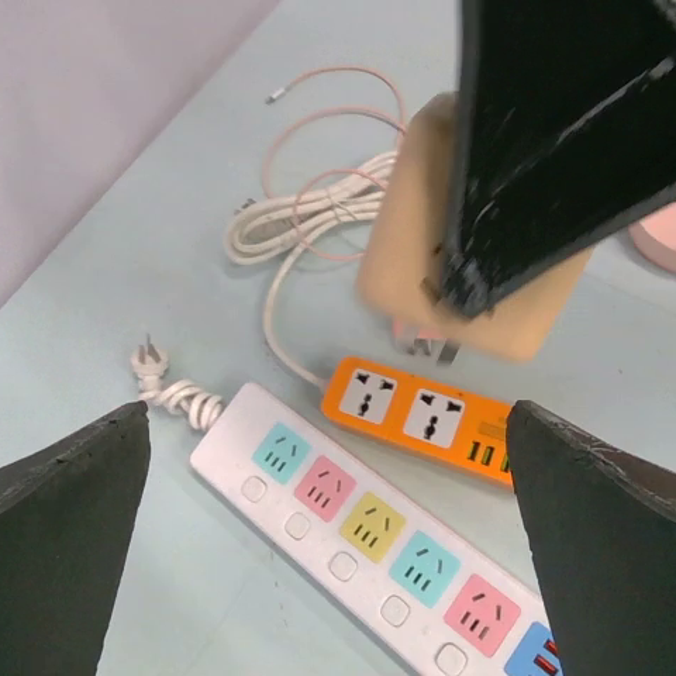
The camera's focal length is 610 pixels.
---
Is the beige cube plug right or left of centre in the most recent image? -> right
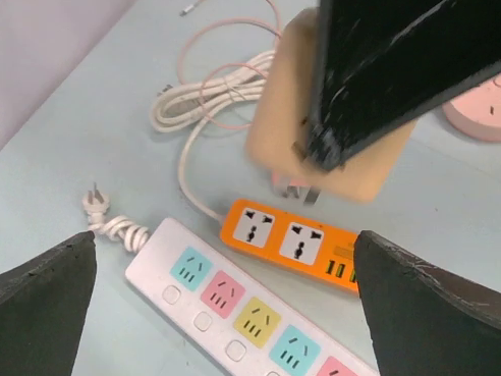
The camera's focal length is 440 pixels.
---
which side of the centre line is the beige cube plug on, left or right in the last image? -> right
